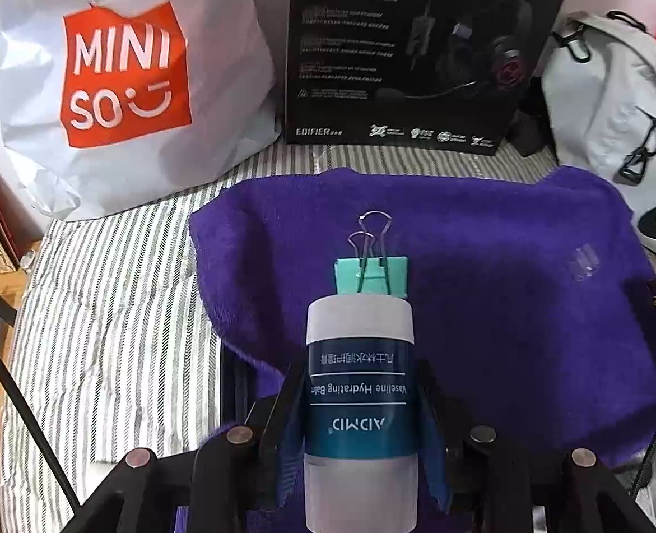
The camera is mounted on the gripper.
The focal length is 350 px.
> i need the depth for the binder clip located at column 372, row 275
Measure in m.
Around 0.198 m.
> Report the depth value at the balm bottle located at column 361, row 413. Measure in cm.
8.3 cm, roughly.
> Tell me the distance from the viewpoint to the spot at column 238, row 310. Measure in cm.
It's roughly 16.6 cm from the lens.
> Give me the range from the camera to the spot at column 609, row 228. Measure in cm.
Roughly 23.1 cm.
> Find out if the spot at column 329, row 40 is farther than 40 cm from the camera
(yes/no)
No
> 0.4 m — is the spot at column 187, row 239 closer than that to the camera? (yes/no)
Yes
